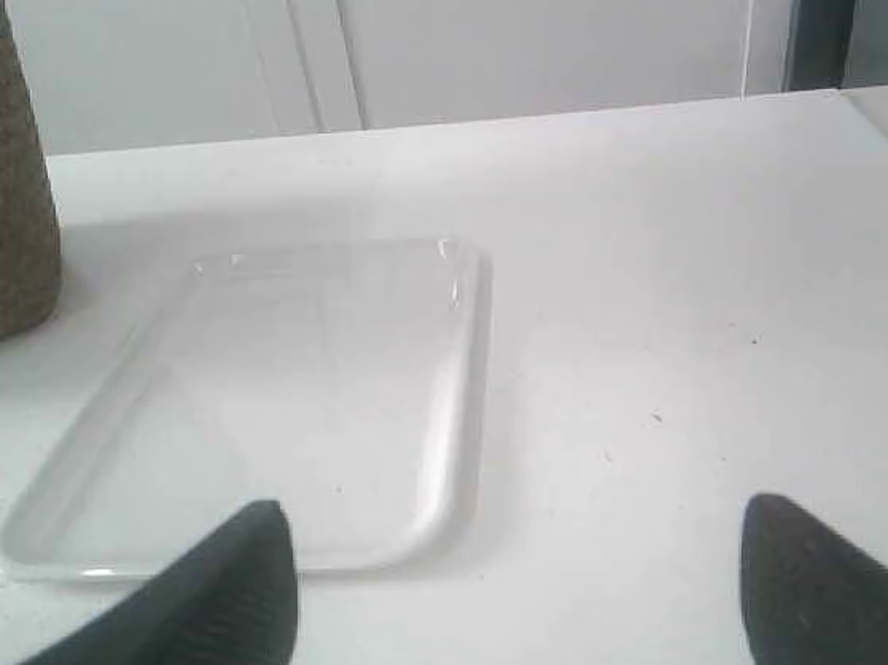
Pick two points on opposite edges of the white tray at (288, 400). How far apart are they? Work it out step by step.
Physical size ≈ 20.2 cm
Edge pixels: (78, 414), (481, 405)
Size in pixels = √((481 − 78)² + (414 − 405)²) = 403 px
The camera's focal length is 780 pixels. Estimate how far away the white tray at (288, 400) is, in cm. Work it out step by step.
Depth = focal length × physical size / size in pixels = 780 × 20.2 / 403 = 39.1 cm
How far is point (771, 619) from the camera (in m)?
0.095
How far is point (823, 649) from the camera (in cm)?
8.4
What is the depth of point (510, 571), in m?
0.299
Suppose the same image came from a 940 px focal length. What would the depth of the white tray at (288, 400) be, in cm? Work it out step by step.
Depth = focal length × physical size / size in pixels = 940 × 20.2 / 403 = 47.1 cm
